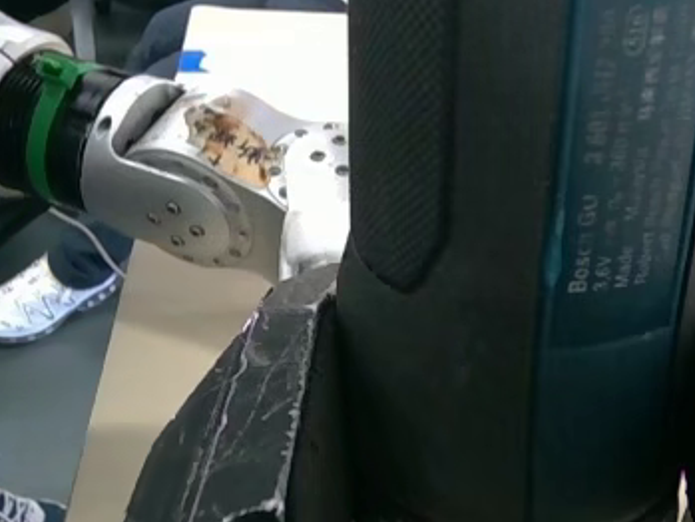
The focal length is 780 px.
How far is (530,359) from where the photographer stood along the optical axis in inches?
2.55

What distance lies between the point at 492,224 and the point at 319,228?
0.192m

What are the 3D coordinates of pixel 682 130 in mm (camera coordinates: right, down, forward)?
(26, -10, 58)

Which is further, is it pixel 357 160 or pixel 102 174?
pixel 102 174

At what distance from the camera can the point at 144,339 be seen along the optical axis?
325 mm

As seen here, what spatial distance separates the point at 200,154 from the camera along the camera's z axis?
0.925ft

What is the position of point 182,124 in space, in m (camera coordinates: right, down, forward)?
(-0.058, -0.049, 0.289)

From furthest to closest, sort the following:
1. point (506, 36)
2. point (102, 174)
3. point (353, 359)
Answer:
point (102, 174), point (353, 359), point (506, 36)

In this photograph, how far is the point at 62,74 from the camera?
0.293 meters

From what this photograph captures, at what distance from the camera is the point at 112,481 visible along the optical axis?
27.0cm

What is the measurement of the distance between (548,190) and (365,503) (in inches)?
1.63

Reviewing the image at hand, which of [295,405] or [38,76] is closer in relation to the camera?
[295,405]

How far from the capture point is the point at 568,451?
70 millimetres

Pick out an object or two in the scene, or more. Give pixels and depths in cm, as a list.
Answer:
- electric screwdriver (554, 128): 5.6 cm

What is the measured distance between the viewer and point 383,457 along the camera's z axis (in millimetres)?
78

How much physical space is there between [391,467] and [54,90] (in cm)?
25.3

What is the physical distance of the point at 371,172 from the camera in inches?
2.66

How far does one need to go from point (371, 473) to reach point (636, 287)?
3.3 centimetres
